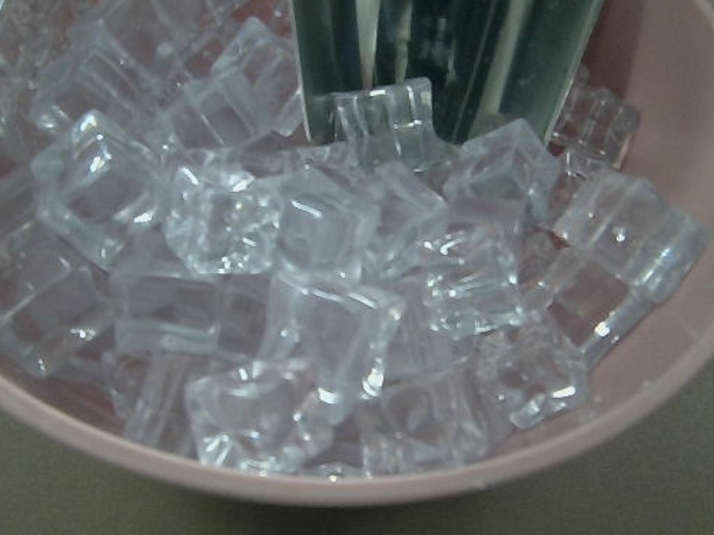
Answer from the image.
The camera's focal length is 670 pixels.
> Depth to the spot at pixel (460, 136), please. (Unit: inches) Number only.
7.9
> What's the camera depth reading for the spot at pixel (671, 173)? (Unit: inches) Number only.
7.3
> Quick one: depth of the spot at pixel (291, 481)? (Unit: inches) Number only.
4.3
